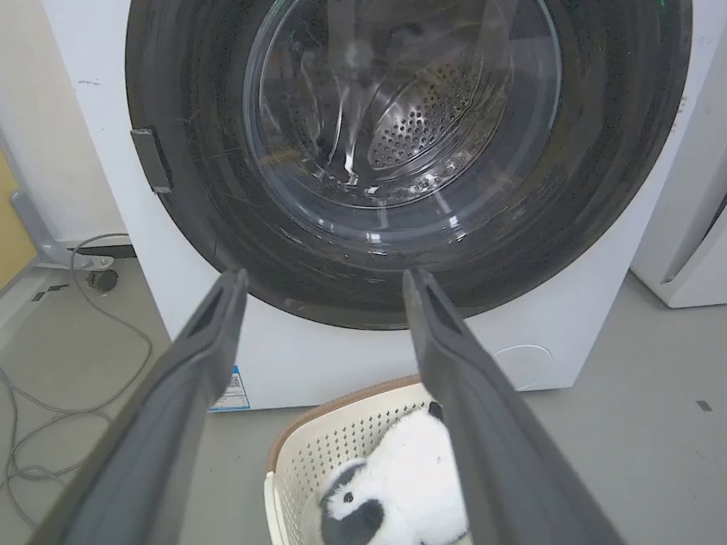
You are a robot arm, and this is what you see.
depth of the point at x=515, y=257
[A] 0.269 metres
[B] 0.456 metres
B
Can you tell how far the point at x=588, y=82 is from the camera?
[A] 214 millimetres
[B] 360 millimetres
B
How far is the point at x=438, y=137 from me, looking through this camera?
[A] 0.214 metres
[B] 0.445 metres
B
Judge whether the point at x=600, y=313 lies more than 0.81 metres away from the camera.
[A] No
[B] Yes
A
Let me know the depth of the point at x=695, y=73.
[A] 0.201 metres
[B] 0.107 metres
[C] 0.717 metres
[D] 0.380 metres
D
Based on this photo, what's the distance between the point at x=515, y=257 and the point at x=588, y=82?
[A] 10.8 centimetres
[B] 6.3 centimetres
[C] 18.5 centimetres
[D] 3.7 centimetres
C
